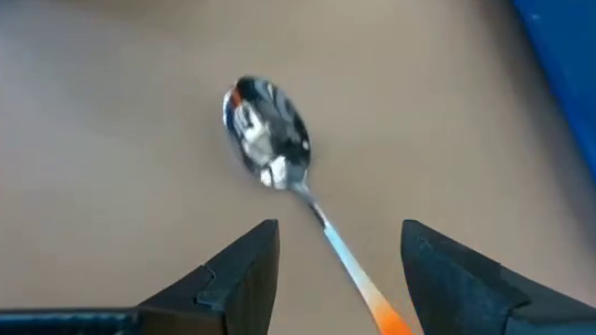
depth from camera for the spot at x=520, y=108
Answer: 0.221 m
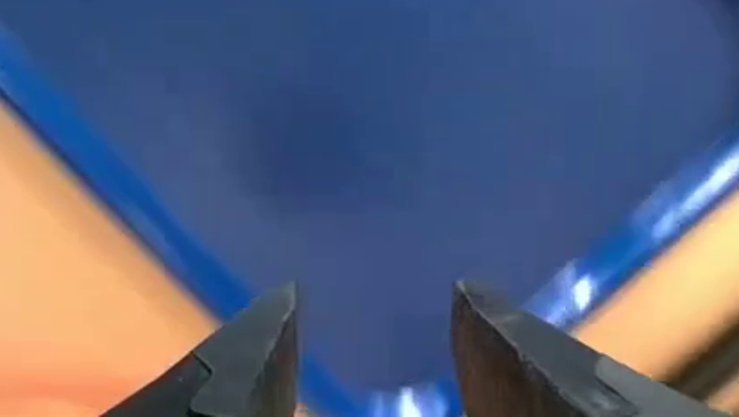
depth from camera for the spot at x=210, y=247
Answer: 0.342 m
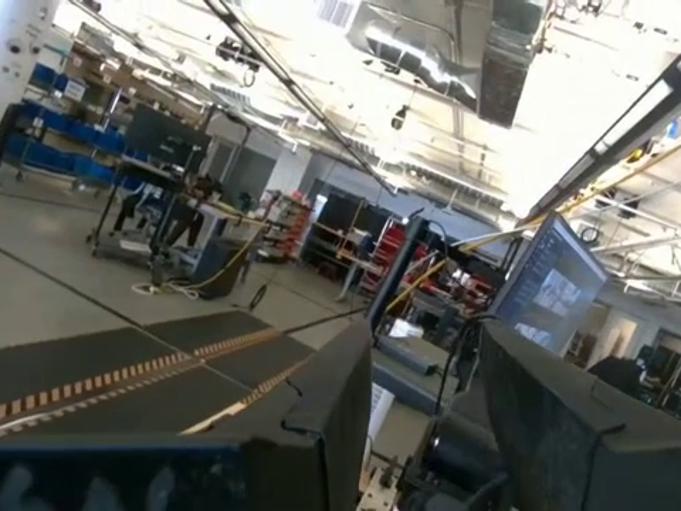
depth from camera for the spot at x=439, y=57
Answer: 4.161 m
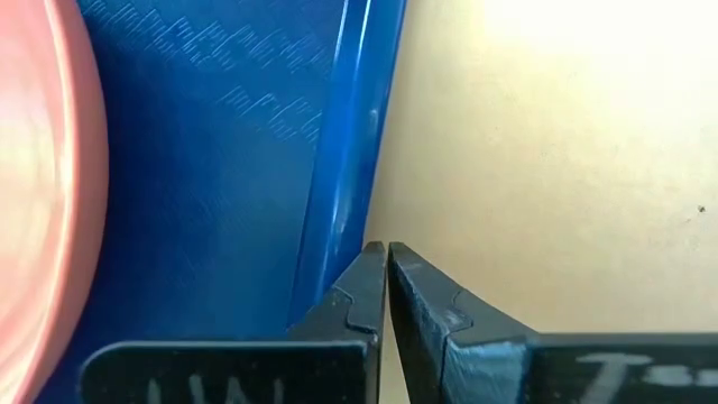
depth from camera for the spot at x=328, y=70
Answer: 0.131 m
